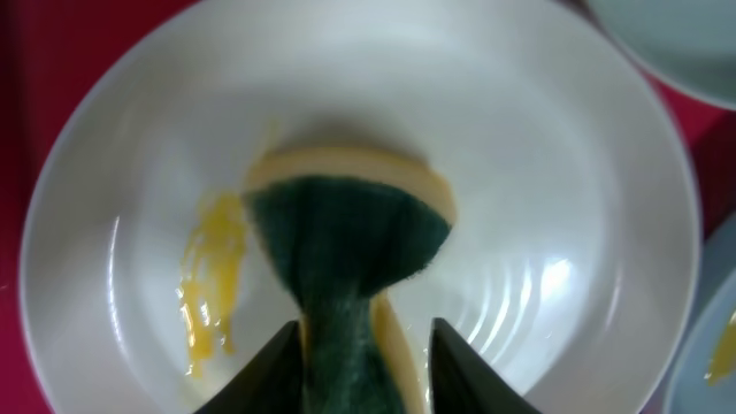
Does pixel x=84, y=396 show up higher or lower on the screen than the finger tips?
lower

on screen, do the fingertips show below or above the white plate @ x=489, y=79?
below

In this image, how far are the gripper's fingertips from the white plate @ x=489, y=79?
80 millimetres

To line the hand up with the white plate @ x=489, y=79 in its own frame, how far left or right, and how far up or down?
right 35 millimetres and up 58 millimetres

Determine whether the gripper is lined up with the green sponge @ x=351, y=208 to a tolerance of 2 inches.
yep

